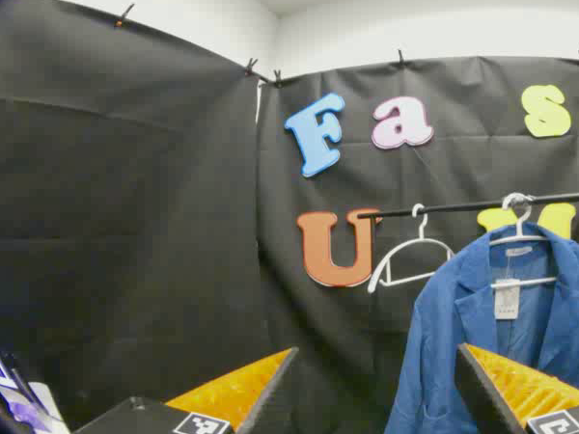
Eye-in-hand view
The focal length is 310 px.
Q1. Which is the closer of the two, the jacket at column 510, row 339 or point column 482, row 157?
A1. the jacket at column 510, row 339

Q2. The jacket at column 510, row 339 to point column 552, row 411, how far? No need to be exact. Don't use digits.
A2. fifty centimetres

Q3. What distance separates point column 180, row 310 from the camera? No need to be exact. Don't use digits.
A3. eighty-four centimetres

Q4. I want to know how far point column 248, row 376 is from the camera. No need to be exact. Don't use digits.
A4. twelve centimetres

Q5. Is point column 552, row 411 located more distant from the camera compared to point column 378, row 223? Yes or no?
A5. no

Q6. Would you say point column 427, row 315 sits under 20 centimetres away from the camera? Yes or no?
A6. no

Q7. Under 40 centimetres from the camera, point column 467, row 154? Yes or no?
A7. no

